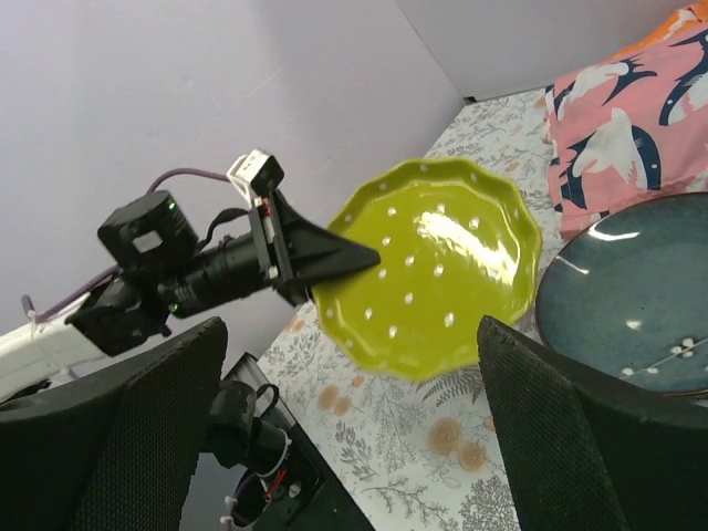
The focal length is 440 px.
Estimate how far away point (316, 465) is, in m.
0.544
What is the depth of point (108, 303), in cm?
39.3
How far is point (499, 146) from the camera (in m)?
0.744
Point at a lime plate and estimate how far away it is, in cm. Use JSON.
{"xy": [450, 227], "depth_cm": 36.4}
